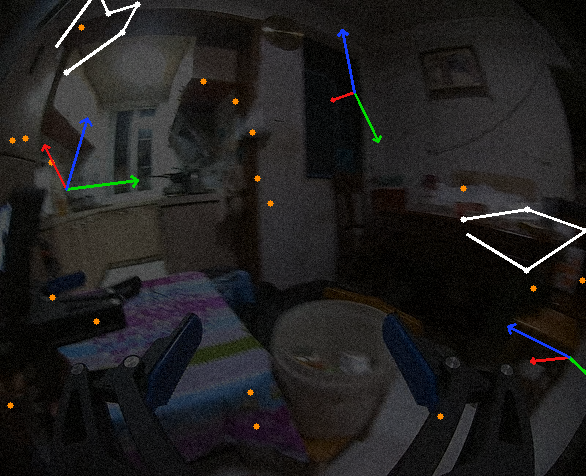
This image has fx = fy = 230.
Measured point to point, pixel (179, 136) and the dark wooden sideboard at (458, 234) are 270.4 centimetres apart.
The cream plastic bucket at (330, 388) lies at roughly 29.1 centimetres from the camera.
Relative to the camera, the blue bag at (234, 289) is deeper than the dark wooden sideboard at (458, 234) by 61.9 centimetres.
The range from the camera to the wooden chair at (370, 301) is 51.7 centimetres.
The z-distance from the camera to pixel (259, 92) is 115.7 centimetres.
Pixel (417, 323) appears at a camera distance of 41.1 centimetres.
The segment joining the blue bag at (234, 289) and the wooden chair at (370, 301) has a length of 83.8 centimetres.
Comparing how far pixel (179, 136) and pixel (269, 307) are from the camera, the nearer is pixel (269, 307).
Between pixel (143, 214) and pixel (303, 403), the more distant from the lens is pixel (143, 214).
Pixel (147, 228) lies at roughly 244.6 centimetres from the camera.
